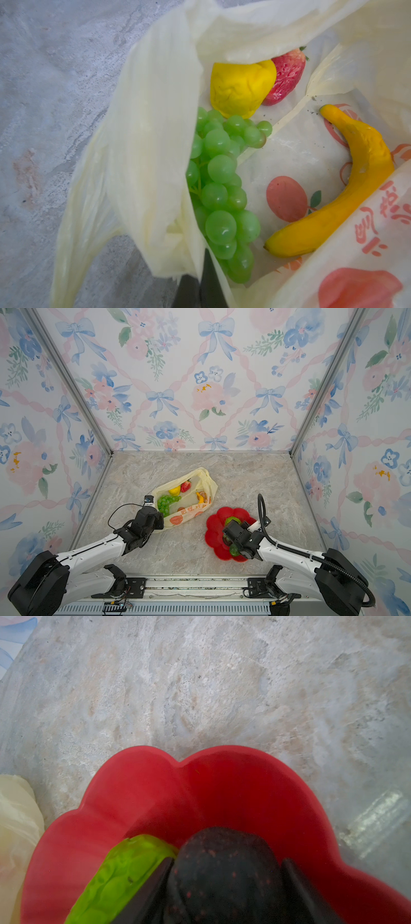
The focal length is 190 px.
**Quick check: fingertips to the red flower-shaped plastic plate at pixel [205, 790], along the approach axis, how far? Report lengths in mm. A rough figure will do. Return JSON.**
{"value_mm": 35}

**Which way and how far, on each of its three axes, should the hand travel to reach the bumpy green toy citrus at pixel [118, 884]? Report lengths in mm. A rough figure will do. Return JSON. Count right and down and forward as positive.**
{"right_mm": -58, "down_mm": 8, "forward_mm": -3}

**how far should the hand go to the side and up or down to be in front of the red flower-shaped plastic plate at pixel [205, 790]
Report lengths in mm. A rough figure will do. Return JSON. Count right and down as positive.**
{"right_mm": -17, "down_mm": -19}

